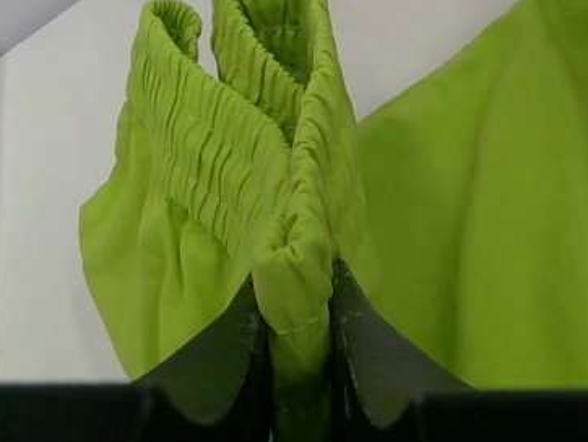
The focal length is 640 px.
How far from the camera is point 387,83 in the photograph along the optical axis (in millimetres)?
391

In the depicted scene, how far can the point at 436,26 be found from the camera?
1.298 ft

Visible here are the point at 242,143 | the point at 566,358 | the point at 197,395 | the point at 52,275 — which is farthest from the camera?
the point at 52,275

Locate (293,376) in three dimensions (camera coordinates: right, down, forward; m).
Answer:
(0.000, 0.027, 0.111)

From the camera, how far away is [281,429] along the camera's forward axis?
0.113 metres

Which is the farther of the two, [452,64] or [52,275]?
[52,275]

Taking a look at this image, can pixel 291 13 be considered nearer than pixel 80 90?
Yes

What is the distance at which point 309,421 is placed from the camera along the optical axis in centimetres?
11.4

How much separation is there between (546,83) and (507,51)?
36 mm

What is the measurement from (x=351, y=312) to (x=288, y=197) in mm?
30

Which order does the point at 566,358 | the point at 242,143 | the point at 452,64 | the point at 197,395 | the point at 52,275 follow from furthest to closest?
the point at 52,275 > the point at 452,64 > the point at 566,358 > the point at 242,143 > the point at 197,395

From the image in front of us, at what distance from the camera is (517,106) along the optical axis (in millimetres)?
323

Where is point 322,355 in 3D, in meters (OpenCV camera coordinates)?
(0.005, 0.023, 0.113)

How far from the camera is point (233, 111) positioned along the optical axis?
0.598 ft

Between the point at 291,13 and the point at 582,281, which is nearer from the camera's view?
the point at 291,13

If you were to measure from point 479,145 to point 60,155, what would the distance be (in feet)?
1.106

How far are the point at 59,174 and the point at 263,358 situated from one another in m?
0.443

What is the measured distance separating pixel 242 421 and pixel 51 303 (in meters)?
0.398

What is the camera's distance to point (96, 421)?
0.035 metres

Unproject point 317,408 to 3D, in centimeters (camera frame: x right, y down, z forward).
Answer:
(0.4, 3.3, 11.4)

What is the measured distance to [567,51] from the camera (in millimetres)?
329

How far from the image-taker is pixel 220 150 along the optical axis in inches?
7.42

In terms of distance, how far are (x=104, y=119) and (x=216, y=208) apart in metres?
0.342
